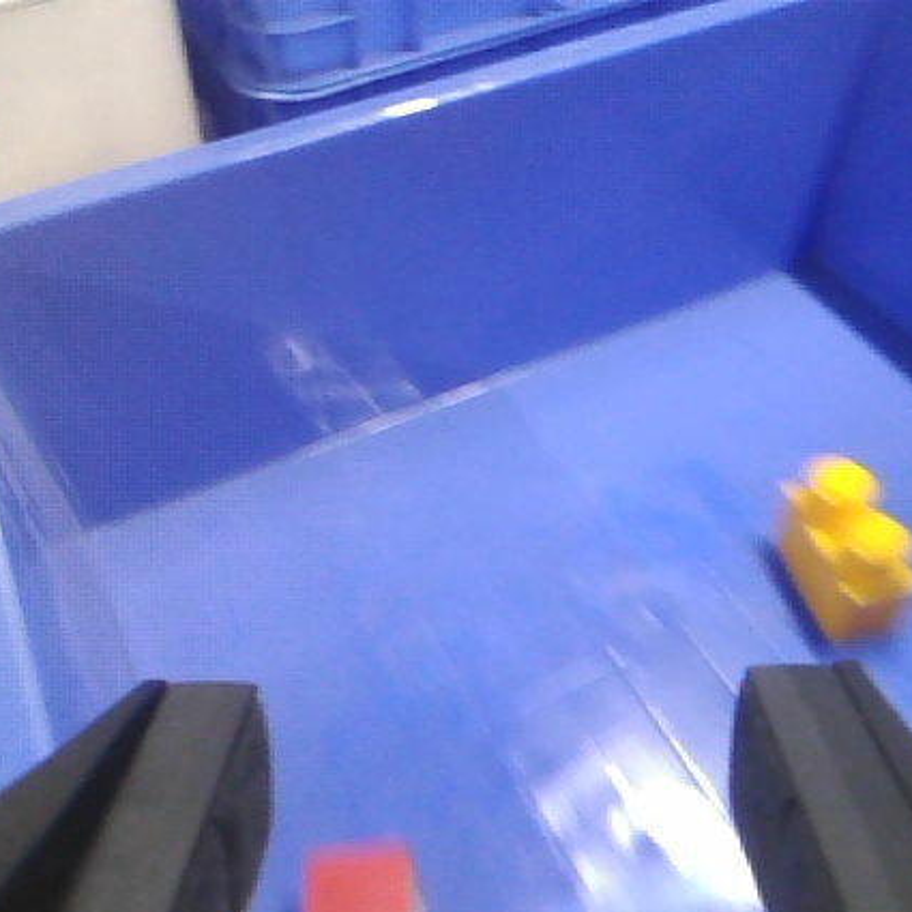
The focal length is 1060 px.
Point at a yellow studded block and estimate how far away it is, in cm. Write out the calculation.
Position in the image: (844, 554)
Opposite edges: (805, 471), (891, 629)
Apparent size = √((891 - 805)² + (629 - 471)²) = 180 px
True size ≈ 7.2 cm
Depth = focal length · true size / apparent size = 1060 · 7.2 / 180 = 42.4 cm
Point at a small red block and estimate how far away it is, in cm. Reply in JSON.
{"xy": [363, 906], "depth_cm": 34.5}
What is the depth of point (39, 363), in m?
0.43
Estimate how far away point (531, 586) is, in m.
0.47
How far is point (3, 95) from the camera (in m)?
0.40
